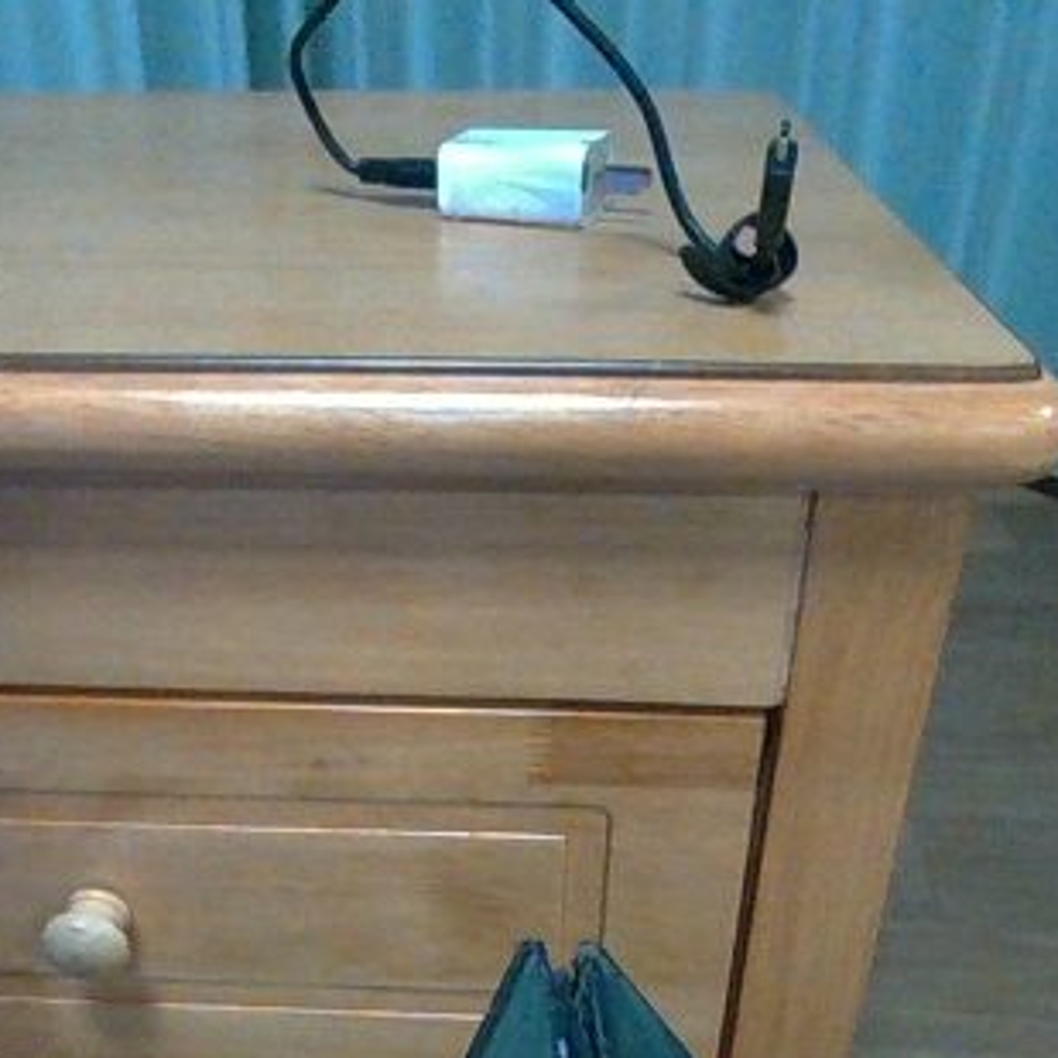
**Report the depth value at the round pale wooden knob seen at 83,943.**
379 millimeters

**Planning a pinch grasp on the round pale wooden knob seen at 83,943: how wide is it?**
24 millimeters

